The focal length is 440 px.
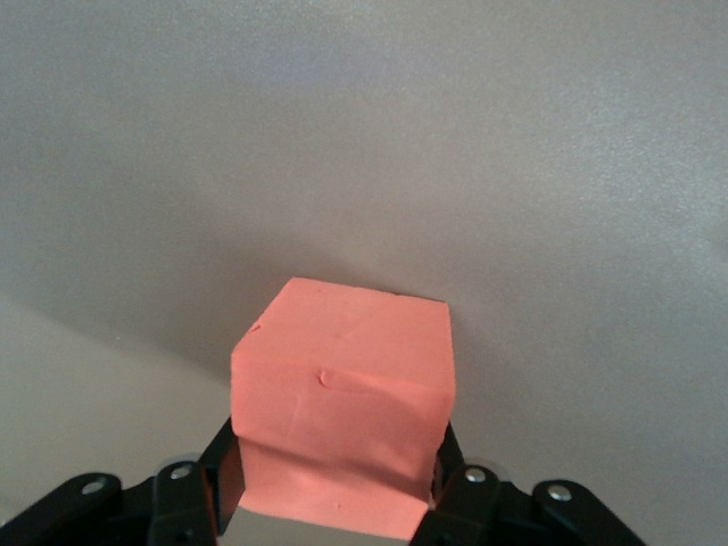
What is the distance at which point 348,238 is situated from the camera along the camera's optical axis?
0.164 m

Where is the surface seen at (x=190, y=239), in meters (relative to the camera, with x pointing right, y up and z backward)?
(-0.069, 0.015, -0.172)

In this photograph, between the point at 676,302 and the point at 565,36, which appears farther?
the point at 676,302

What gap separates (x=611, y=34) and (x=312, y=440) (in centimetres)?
14.9

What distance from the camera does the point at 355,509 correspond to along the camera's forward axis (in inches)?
5.03

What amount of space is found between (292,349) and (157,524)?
0.160 feet

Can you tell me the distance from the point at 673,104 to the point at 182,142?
16.5cm

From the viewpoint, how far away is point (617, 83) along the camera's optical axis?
0.137 metres

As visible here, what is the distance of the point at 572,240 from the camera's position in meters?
0.155

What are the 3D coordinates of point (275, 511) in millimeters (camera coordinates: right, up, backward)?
(-28, -70, -131)

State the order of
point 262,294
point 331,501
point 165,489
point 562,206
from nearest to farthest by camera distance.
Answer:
point 165,489
point 331,501
point 562,206
point 262,294

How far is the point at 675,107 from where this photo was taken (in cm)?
13.7

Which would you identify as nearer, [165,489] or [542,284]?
[165,489]

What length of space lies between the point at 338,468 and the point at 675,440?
14.5 cm

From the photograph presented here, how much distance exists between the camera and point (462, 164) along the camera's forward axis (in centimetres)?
15.1

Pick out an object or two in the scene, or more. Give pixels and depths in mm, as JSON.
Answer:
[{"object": "orange block", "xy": [341, 397], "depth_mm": 115}]

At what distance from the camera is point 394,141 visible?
0.150m

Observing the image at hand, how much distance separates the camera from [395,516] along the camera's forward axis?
0.128m
